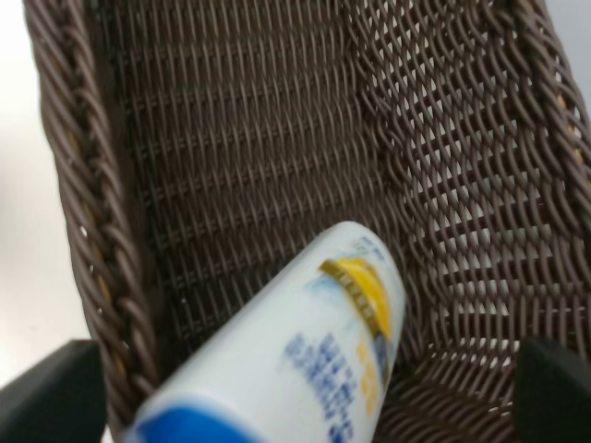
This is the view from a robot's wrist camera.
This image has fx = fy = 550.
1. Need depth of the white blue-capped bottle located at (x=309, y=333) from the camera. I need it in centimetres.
About 17.6cm.
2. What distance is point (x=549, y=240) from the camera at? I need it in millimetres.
About 248mm.
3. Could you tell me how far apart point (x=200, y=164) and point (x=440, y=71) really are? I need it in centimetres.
About 12.9cm.
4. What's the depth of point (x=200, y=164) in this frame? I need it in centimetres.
About 28.1cm.
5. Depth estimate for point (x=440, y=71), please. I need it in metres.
About 0.280m.
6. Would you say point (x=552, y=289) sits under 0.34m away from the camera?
Yes.
